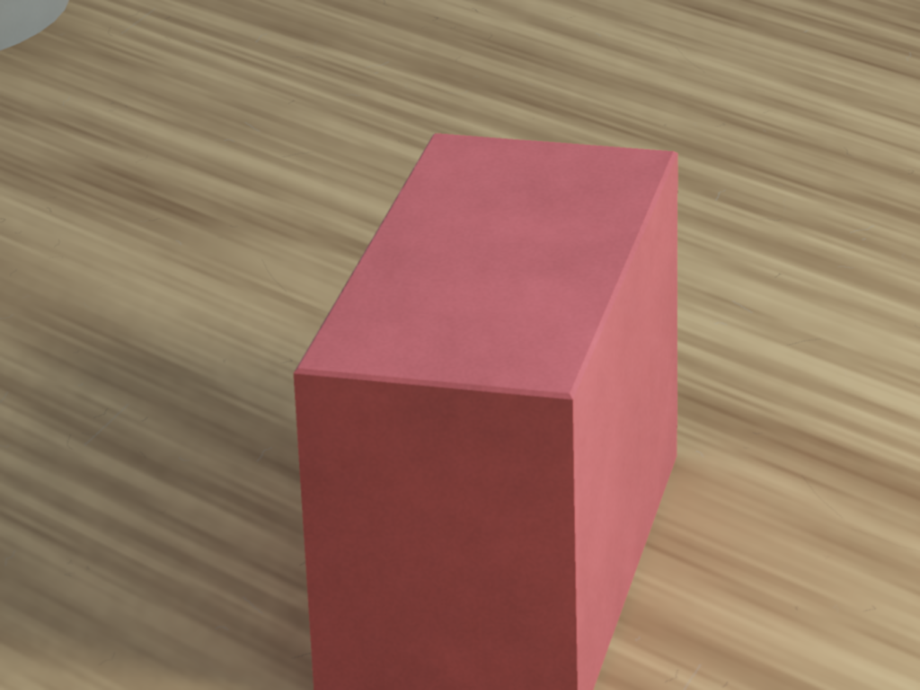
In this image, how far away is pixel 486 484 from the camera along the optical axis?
614 millimetres

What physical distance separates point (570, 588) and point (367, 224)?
0.238m

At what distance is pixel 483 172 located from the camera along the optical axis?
0.686 metres

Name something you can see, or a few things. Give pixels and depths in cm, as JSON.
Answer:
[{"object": "box", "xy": [491, 419], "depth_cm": 60.6}]

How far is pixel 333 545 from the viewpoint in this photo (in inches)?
24.79

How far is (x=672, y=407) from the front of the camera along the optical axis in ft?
2.353

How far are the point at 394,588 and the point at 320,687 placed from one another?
31 mm

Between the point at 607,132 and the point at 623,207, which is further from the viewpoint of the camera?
the point at 607,132

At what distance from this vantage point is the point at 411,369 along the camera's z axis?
0.610m

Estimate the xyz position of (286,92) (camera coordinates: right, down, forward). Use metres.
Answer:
(-0.050, -0.073, 0.916)

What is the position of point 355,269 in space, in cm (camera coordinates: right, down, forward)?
(-2.1, -1.5, 64.8)

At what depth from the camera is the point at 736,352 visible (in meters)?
0.773

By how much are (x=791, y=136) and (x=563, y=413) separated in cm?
29.6

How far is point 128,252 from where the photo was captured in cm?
83.1

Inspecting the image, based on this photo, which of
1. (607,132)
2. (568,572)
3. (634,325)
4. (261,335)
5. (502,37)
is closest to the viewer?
(568,572)

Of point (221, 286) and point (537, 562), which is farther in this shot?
point (221, 286)

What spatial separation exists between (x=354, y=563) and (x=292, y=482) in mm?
98

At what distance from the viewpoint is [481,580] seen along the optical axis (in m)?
0.625
